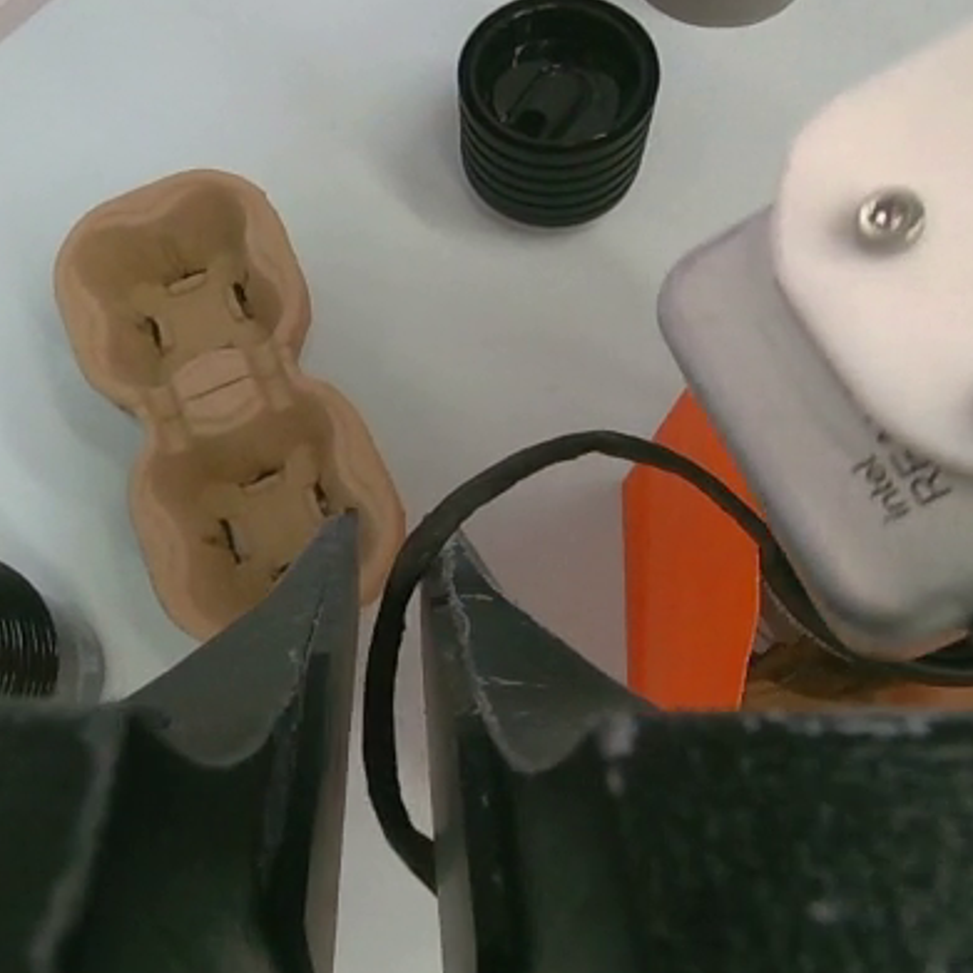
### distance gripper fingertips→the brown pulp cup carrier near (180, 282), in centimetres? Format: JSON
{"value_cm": 34.9}

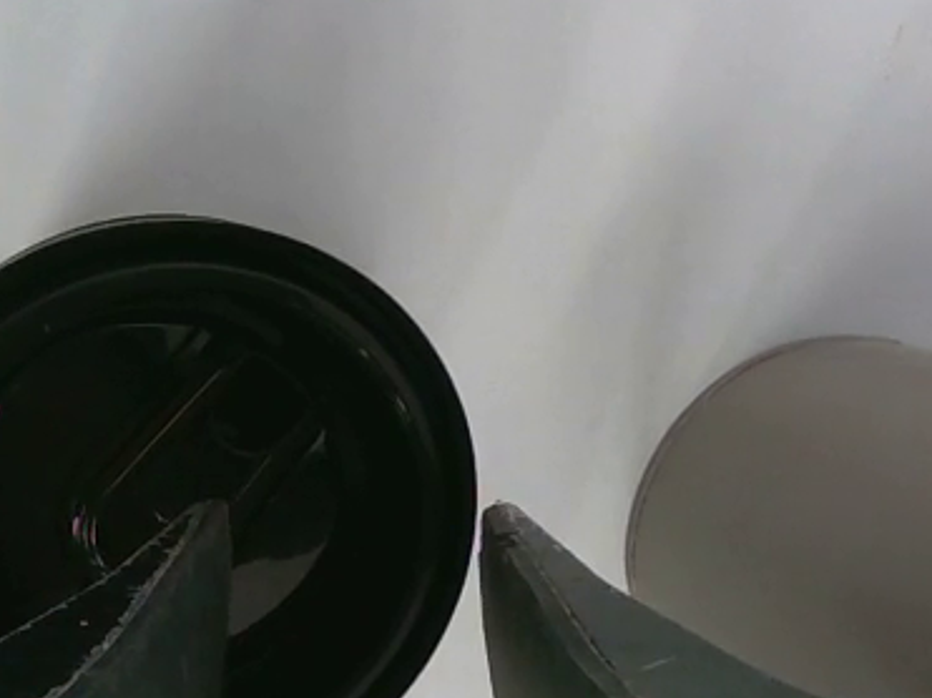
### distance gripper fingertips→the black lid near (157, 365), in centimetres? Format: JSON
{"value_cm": 3.8}

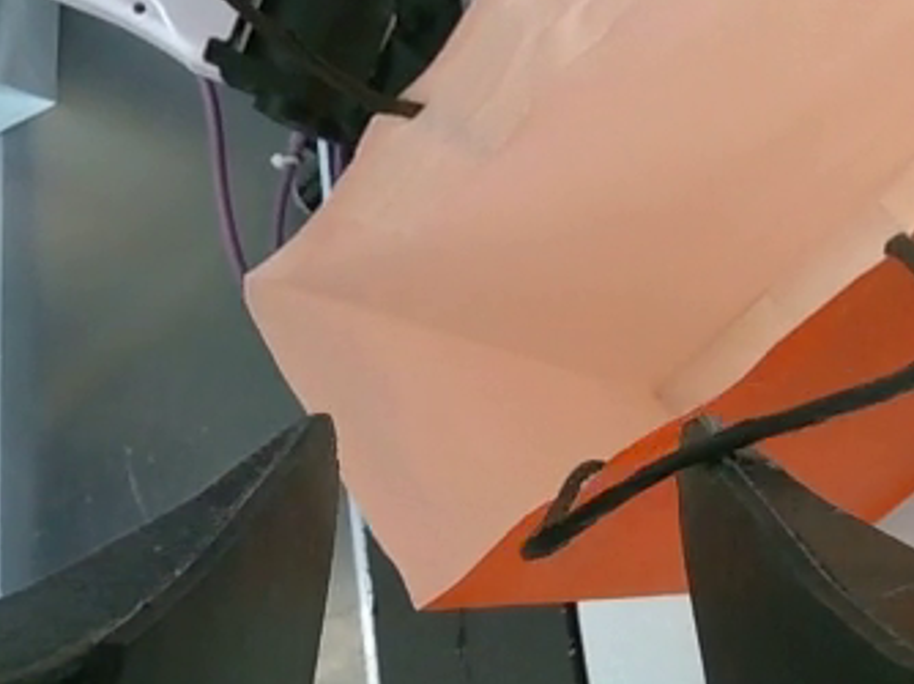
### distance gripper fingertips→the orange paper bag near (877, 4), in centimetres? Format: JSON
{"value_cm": 23.4}

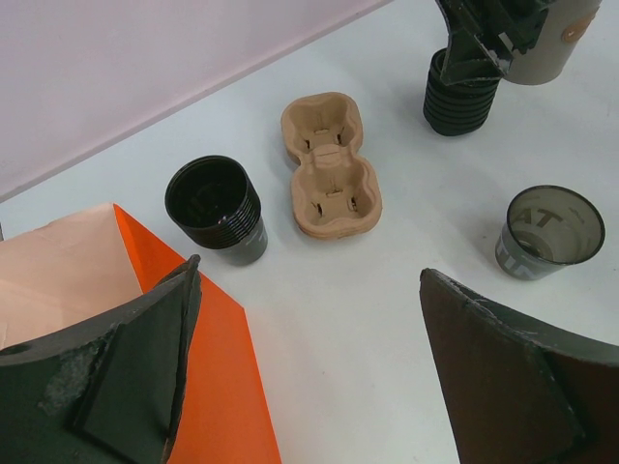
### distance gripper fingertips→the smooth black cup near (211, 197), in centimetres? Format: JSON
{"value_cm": 31.4}

